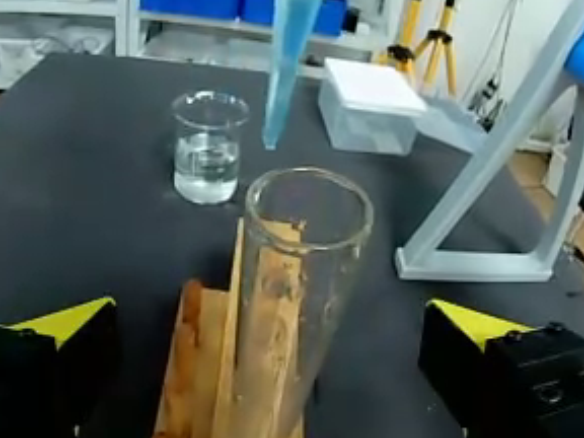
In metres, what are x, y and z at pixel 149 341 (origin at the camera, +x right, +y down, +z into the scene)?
(-0.093, 0.084, 0.266)

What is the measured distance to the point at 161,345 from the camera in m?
0.266

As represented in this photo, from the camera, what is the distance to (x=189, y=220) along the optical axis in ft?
1.185

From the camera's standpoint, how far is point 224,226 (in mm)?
364

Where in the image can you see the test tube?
(280,311)

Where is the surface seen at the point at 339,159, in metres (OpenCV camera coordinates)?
(0.054, -0.067, 0.475)

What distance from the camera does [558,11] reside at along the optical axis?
2060 mm

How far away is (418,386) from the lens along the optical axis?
273 mm

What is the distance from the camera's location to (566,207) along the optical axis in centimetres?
31.3

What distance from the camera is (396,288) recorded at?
0.341 metres

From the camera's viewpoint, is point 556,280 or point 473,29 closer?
point 556,280

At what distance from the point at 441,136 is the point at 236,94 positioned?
0.275m

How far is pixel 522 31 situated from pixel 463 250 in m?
2.443

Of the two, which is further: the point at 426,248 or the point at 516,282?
the point at 516,282

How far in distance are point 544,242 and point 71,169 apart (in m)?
0.458

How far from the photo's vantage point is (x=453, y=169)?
1.644 feet

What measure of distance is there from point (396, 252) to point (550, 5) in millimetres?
2600

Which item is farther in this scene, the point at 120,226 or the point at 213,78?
the point at 213,78
